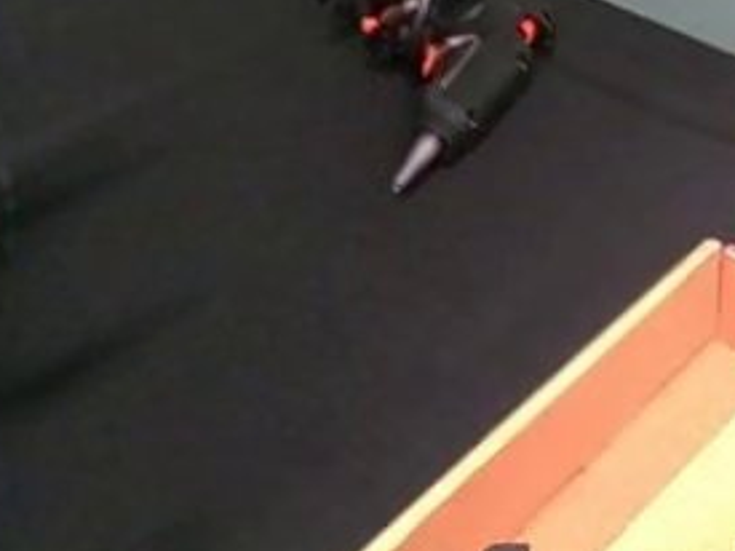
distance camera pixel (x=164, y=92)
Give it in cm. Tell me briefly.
The range from the camera to pixel (x=164, y=92) is 47.9 centimeters.

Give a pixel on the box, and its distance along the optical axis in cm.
(x=479, y=506), 27.2 centimeters

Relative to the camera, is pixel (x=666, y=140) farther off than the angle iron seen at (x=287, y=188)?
There isn't an angle iron in this view.

